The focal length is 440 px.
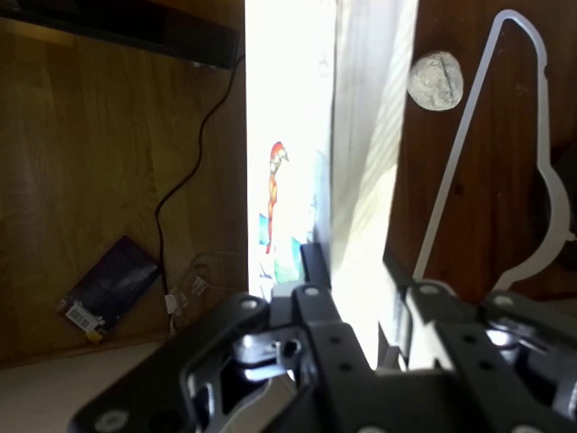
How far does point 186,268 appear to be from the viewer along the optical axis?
91.2 centimetres

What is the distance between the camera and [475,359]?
9.3 centimetres

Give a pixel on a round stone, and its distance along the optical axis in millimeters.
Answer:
(437, 81), 457 millimeters

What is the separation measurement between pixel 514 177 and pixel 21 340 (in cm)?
87.9

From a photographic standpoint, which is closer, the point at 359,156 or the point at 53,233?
the point at 359,156

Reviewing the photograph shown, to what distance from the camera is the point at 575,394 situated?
104 millimetres

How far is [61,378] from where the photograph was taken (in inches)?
26.43

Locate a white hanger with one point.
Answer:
(560,210)

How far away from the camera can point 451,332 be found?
0.334 ft

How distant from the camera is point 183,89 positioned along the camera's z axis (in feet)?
3.033

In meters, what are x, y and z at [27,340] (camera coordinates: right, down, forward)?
(-0.506, 0.239, 0.831)

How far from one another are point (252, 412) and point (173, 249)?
1.786 ft

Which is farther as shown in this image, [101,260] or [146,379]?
[101,260]

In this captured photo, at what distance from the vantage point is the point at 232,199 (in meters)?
0.944

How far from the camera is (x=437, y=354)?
0.100 meters

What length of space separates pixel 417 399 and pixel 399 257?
0.383 m

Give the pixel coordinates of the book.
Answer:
(296, 108)

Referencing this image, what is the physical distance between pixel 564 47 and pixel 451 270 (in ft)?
0.925

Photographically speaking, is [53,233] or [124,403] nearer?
[124,403]

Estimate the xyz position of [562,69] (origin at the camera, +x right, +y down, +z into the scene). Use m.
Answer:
(0.305, -0.164, 0.508)

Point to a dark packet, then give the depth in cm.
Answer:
(113, 288), 86.9 cm
